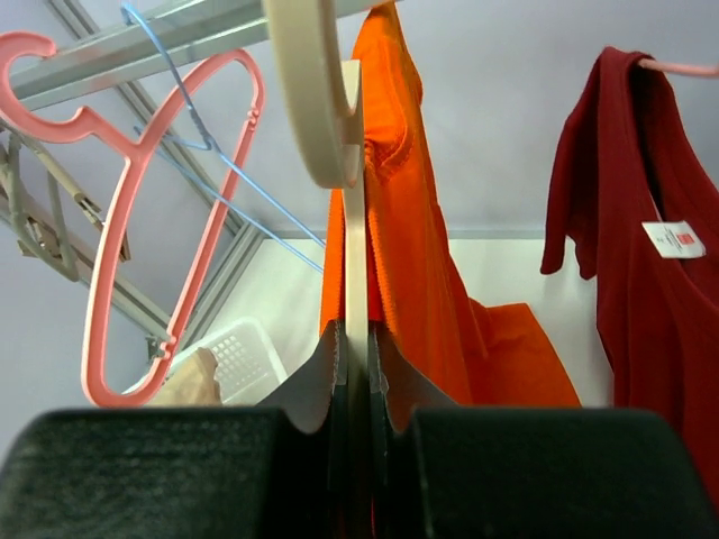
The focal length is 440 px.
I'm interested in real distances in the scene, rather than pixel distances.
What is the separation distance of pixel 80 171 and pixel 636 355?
782 mm

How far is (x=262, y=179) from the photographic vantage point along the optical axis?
859 mm

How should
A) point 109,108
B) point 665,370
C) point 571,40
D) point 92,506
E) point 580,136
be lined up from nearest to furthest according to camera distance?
1. point 92,506
2. point 665,370
3. point 580,136
4. point 571,40
5. point 109,108

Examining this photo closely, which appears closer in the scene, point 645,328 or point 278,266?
point 645,328

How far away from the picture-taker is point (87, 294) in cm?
68.3

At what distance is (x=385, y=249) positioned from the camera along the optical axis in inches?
5.75

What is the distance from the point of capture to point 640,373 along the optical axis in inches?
11.84

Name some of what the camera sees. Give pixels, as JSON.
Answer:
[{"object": "cream hanger", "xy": [320, 101]}]

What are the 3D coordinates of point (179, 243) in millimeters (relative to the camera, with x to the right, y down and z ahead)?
(-366, -62, 868)

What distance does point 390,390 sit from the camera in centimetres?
8.8

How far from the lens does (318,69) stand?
0.234 feet

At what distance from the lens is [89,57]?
11.87 inches

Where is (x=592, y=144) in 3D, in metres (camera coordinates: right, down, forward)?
(0.204, -0.116, 0.389)

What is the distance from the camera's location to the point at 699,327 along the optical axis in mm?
223

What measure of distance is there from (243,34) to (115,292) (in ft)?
1.84

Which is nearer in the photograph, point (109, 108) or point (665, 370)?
point (665, 370)

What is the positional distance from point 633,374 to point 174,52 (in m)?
0.38

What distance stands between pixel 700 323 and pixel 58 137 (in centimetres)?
43.9
